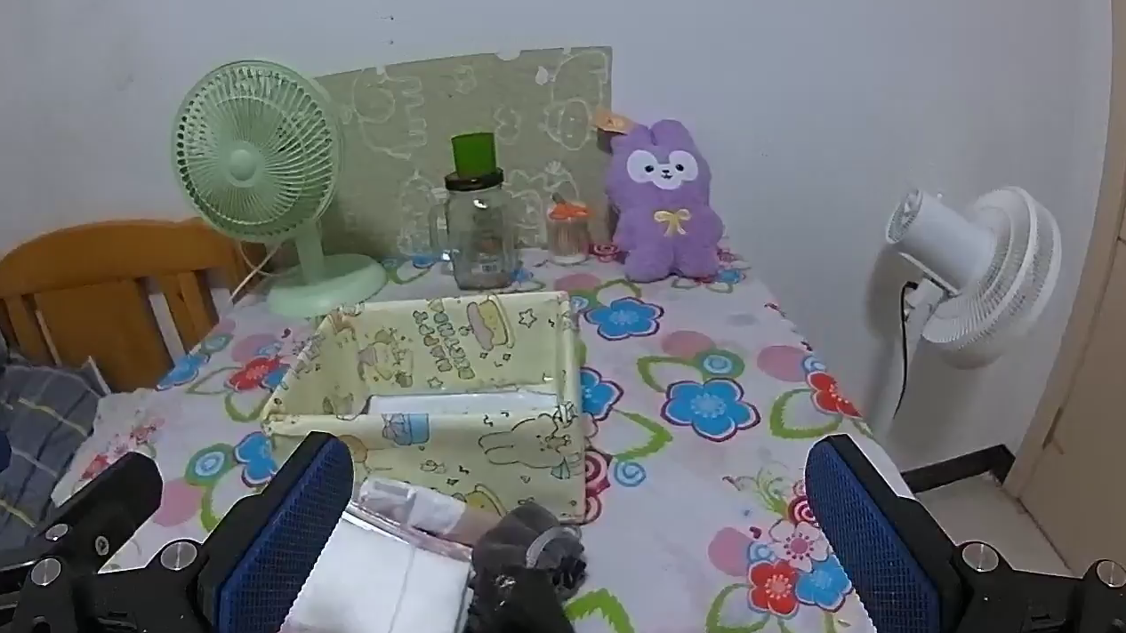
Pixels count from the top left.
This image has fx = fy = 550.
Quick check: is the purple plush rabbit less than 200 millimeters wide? yep
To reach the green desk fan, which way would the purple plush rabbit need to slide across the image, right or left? left
